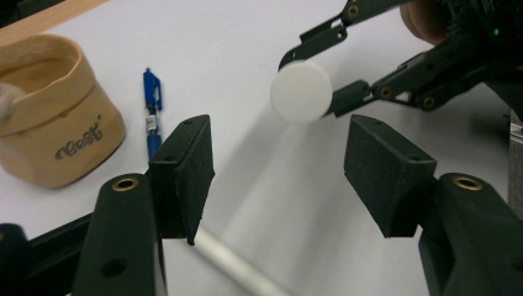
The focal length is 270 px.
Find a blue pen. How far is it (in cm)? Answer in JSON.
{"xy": [151, 82], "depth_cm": 25.9}
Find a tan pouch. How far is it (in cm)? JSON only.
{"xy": [62, 127], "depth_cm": 17.0}
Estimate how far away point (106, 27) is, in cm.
33.4
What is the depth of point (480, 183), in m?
0.072
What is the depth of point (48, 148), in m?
0.172
